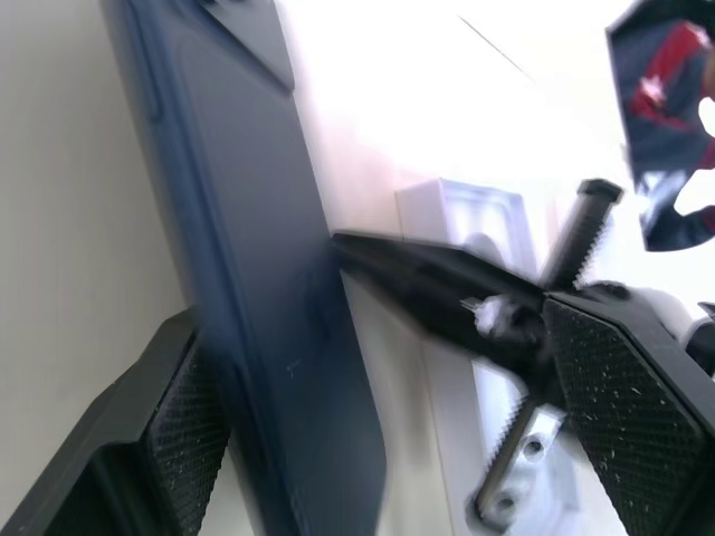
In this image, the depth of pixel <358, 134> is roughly 18 centimetres.
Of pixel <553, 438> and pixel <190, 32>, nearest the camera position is pixel <190, 32>.
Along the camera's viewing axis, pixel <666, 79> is 86 centimetres out.
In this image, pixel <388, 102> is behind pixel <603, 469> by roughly 12 centimetres.
